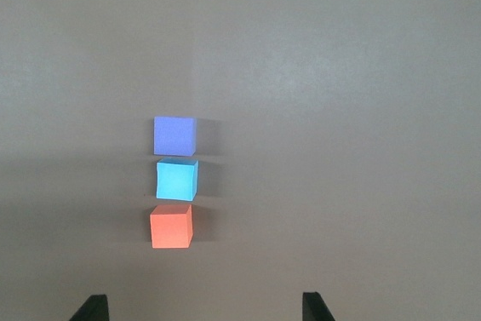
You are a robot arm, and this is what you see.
Prompt: Does the purple block located at column 174, row 136 measure more than 160 mm in width? Reply YES or NO.
Response: NO.

Prompt: In the image, going from the orange block located at column 170, row 226 to the purple block located at column 174, row 136, is the direction up or down?
Response: Up.

